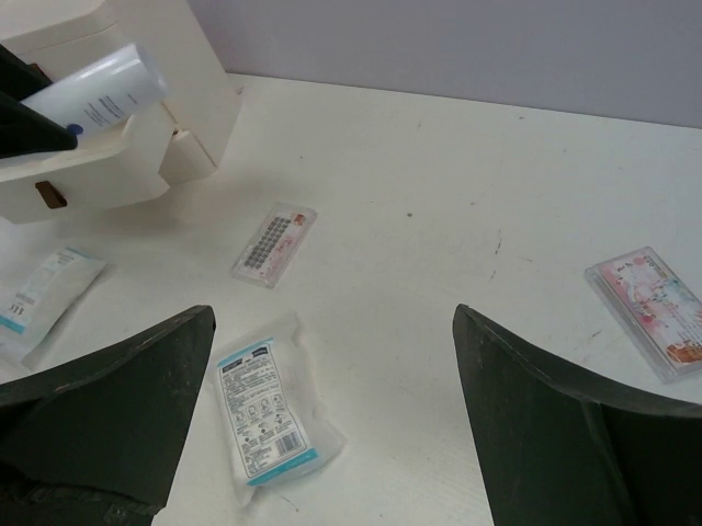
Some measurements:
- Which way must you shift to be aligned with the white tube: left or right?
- left
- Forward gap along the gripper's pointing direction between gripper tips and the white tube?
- 0.227 m
